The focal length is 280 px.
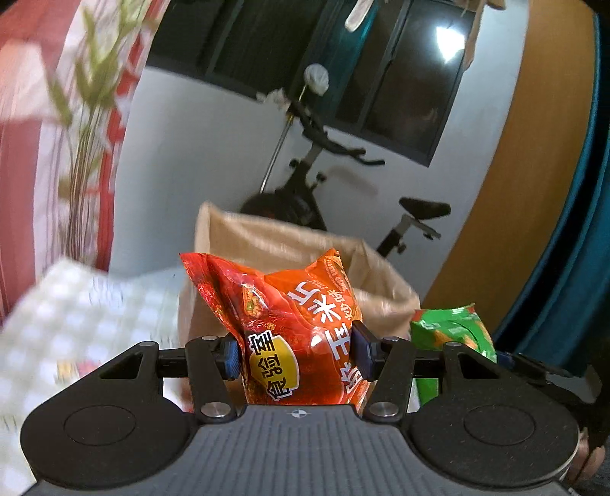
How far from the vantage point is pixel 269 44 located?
1.396 m

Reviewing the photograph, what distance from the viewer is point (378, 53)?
146.6 centimetres

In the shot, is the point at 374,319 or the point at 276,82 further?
the point at 276,82

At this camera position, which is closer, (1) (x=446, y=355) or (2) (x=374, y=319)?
(1) (x=446, y=355)

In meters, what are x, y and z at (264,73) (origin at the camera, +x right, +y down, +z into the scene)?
(-0.222, -1.139, 1.481)

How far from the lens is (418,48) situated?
130.8 centimetres

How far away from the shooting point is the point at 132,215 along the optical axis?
109.2 cm

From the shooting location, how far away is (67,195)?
466 mm

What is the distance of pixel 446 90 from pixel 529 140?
87.6 cm

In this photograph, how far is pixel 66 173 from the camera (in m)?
0.434

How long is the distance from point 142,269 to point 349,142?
1339 millimetres

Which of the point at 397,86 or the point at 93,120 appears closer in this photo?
the point at 93,120

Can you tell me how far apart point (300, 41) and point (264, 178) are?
3.371ft

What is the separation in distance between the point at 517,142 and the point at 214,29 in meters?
1.455

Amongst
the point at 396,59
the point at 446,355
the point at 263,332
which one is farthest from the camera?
the point at 396,59

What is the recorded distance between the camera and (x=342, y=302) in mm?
135

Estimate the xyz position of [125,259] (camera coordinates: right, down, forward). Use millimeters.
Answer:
(-823, 9, 1164)

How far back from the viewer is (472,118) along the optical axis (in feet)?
3.818

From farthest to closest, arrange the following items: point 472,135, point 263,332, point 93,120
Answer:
point 472,135, point 93,120, point 263,332

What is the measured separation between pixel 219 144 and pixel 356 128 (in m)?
0.843

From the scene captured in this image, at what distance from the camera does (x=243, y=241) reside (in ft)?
1.470

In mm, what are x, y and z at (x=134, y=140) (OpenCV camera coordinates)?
(-659, -468, 926)

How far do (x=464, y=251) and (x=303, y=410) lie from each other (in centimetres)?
93.5
